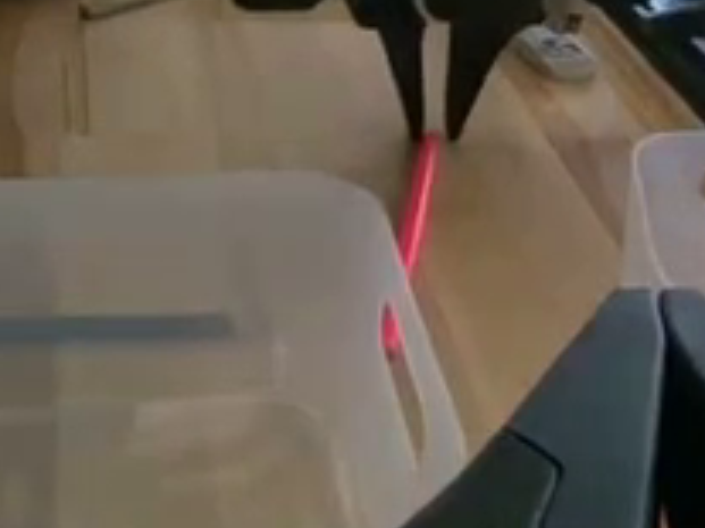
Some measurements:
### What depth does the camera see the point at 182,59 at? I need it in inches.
22.6 in.

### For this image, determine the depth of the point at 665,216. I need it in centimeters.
41.3 cm.

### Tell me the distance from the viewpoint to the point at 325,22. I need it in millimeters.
623 mm.

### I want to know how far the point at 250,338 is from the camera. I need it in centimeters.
39.3 cm.

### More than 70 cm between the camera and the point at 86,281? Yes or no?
No.

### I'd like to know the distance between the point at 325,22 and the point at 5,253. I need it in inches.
12.0 in.

